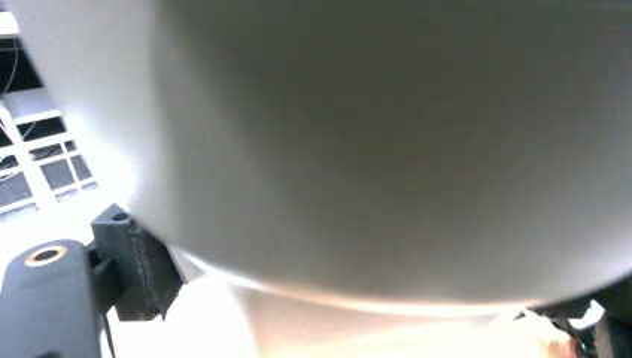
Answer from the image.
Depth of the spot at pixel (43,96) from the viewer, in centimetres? About 156.2 centimetres from the camera.
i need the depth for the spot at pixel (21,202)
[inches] I'd estimate 56.4 inches.
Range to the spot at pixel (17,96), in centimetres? Around 152.7 centimetres.
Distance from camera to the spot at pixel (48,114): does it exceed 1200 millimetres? Yes.
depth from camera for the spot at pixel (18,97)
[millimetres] About 1525 millimetres from the camera.
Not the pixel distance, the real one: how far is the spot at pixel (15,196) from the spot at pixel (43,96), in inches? The distance is about 19.4 inches.
